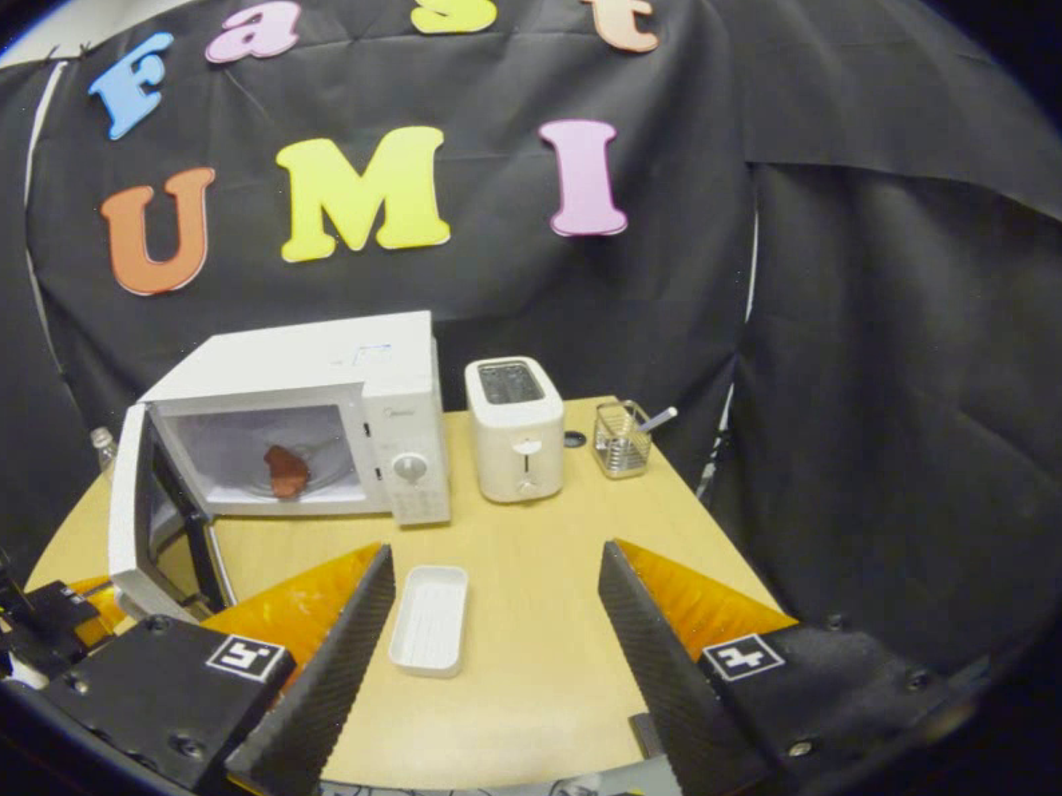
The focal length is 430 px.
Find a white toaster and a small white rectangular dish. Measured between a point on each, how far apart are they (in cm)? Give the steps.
White toaster: pixel (510, 392), depth ≈ 61.9 cm
Small white rectangular dish: pixel (432, 600), depth ≈ 42.9 cm
Gap in the image plane ≈ 28.2 cm
Depth gap = 61.9 - 42.9 = 19.0 cm
Distance = √(gap in the image plane² + depth gap²) = √(28.2² + 19.0²) = 34.0 cm
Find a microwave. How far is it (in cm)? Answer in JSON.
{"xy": [296, 385], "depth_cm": 46.7}
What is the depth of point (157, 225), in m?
0.67
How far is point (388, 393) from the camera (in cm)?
45.1
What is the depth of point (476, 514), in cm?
58.1
